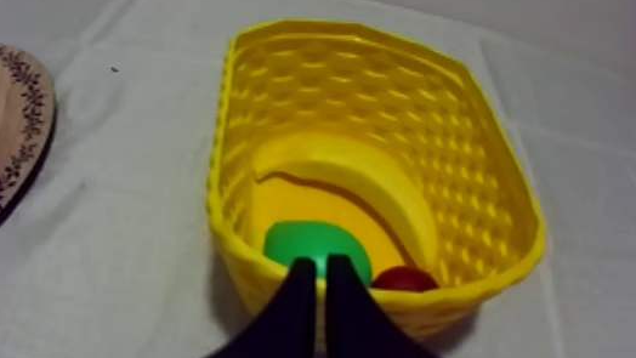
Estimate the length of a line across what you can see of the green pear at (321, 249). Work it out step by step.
True size ≈ 6.6 cm
Edges: (265, 238), (369, 259)
Apparent size = √((369 − 265)² + (259 − 238)²) = 106 px
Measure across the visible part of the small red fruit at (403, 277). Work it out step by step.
True size ≈ 3.7 cm
Edges: (376, 276), (435, 280)
Apparent size = √((435 − 376)² + (280 − 276)²) = 59 px
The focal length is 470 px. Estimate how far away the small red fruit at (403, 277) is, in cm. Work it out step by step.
Distance = focal length × true size / apparent size = 470 × 3.7 / 59 = 29.5 cm
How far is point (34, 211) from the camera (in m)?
0.283
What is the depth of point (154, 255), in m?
0.286
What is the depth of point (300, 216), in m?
0.332
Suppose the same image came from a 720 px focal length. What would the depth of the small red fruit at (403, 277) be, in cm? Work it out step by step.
Distance = focal length × true size / apparent size = 720 × 3.7 / 59 = 45.2 cm
